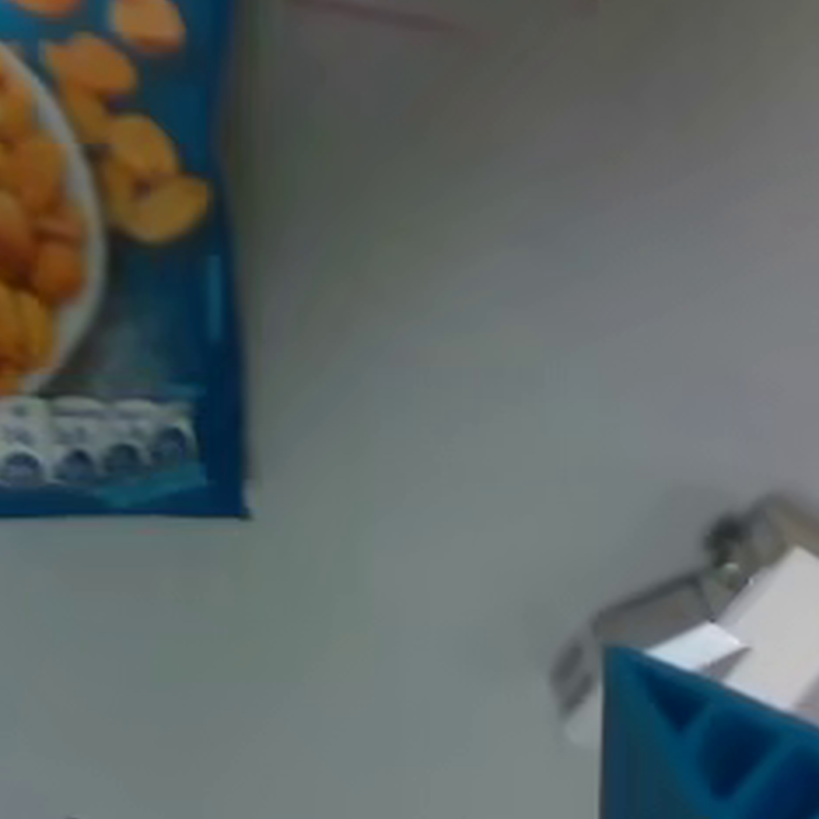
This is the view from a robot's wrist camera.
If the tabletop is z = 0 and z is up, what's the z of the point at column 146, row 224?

approximately 33 mm

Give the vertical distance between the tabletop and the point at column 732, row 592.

approximately 18 mm

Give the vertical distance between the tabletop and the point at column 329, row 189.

approximately 0 mm

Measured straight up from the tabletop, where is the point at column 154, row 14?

approximately 40 mm

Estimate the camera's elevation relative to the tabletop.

approximately 358 mm

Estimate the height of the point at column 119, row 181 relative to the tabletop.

approximately 35 mm

